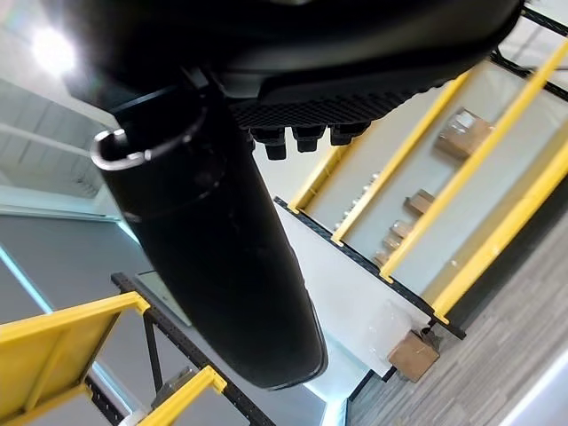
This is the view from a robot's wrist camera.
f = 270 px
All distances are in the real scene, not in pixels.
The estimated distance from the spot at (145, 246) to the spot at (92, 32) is 0.041 metres.
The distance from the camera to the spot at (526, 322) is 1.045 metres.
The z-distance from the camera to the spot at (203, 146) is 0.052 metres.
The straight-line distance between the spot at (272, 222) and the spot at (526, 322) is 1.426 metres.
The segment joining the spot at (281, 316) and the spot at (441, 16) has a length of 0.073 metres.
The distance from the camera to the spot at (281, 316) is 0.076 metres.
